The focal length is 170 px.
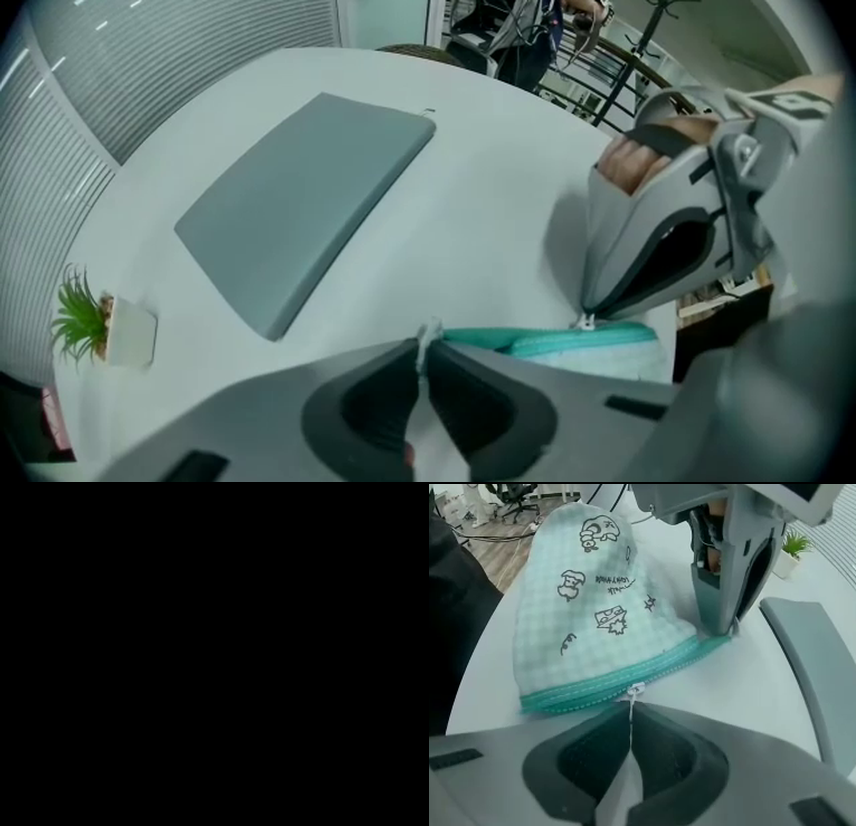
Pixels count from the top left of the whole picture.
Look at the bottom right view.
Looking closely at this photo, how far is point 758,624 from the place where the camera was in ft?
0.579

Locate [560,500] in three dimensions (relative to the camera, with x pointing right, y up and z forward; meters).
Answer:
(-1.315, 2.362, 1.777)

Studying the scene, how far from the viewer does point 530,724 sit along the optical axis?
0.417 ft

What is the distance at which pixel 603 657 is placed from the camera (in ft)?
0.366

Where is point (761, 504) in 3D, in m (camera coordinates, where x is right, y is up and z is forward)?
(0.054, 0.061, 0.046)

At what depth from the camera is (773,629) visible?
17.6 cm

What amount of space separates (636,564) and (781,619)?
0.181 meters

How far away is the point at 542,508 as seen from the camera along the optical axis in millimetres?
1620

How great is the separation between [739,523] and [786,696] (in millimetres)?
162

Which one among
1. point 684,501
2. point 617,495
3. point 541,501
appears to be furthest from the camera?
point 541,501

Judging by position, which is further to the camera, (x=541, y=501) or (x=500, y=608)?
(x=541, y=501)

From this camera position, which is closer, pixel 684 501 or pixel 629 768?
pixel 684 501

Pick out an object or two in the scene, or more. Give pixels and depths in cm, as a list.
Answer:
- pouch (581,609): 11.5 cm

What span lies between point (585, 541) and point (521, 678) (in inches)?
4.36

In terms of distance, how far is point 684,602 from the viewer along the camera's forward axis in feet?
0.579

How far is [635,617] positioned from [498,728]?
140 millimetres

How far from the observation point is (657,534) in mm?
242

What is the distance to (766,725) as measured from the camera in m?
0.126
